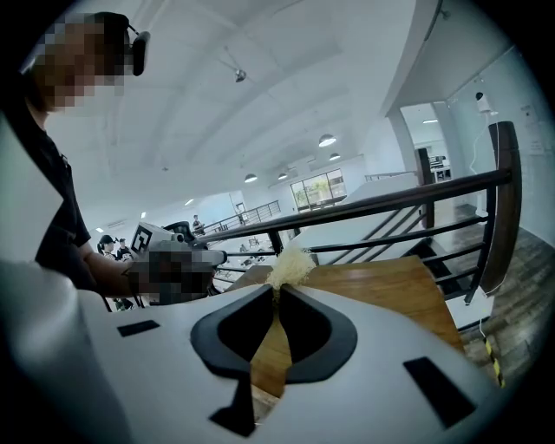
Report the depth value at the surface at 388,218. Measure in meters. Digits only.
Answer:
1.624
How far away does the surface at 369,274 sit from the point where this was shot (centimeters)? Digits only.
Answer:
47.1
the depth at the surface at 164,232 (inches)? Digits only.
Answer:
8.8
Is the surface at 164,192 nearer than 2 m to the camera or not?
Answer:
No
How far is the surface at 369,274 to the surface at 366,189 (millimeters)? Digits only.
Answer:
1728
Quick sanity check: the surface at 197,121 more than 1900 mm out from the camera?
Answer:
Yes
